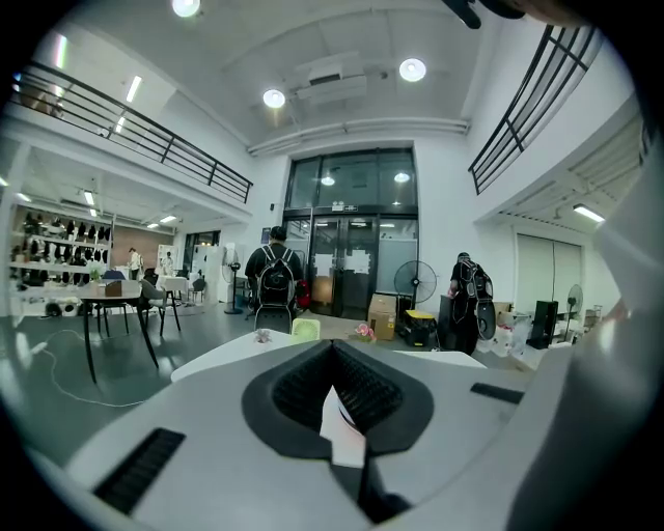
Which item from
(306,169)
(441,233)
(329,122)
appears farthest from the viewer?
(306,169)

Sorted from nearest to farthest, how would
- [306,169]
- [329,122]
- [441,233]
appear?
1. [441,233]
2. [329,122]
3. [306,169]

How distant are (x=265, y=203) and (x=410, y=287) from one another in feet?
15.370

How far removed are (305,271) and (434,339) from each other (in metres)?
3.372

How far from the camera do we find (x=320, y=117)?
3889mm

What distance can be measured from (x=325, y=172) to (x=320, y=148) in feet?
2.502

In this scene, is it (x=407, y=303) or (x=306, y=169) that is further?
(x=306, y=169)

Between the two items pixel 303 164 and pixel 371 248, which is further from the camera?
pixel 303 164

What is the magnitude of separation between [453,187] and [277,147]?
5.198 m

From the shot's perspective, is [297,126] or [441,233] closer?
[441,233]

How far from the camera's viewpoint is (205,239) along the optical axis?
18.520 ft

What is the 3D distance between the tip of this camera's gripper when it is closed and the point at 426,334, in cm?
299.9

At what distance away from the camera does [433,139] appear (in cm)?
316.9

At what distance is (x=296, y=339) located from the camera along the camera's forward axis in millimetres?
675

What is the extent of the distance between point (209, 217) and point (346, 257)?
4.492 metres

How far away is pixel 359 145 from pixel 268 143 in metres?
2.883

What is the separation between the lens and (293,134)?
3.872m

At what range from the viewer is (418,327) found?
2303 mm

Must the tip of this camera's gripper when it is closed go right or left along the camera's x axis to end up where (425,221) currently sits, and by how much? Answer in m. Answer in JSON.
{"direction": "right", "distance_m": 2.145}

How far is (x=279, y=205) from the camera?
4.428 meters

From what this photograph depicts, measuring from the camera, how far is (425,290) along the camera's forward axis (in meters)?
3.050

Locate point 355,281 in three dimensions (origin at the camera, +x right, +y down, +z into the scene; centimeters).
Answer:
(61.0, 47.3, 388.8)

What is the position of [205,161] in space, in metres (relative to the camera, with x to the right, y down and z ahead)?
(-3.265, -2.659, 3.053)

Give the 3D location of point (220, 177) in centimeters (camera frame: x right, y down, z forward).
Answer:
(-309.9, -238.9, 358.9)

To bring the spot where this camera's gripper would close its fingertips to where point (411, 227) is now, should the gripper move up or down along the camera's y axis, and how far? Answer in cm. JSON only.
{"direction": "up", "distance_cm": 91.4}

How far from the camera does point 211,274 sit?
4.423 m

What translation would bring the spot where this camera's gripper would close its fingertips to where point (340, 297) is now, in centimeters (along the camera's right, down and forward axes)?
(24.6, 83.1, 386.2)
